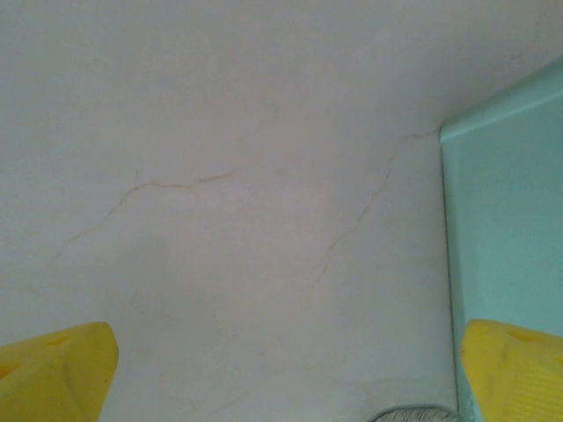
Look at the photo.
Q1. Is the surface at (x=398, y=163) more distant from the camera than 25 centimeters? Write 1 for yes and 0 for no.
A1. 1

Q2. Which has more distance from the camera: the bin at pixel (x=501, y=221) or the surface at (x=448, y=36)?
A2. The surface at (x=448, y=36) is farther.

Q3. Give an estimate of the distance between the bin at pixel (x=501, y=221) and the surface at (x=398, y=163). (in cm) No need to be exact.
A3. My estimate is 10 centimeters.

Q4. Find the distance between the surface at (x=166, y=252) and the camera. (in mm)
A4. The surface at (x=166, y=252) sits about 241 millimeters away.

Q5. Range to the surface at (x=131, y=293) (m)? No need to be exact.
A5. The depth is 0.23 meters.

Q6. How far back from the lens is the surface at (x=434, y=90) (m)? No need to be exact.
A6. It's 0.35 meters away.

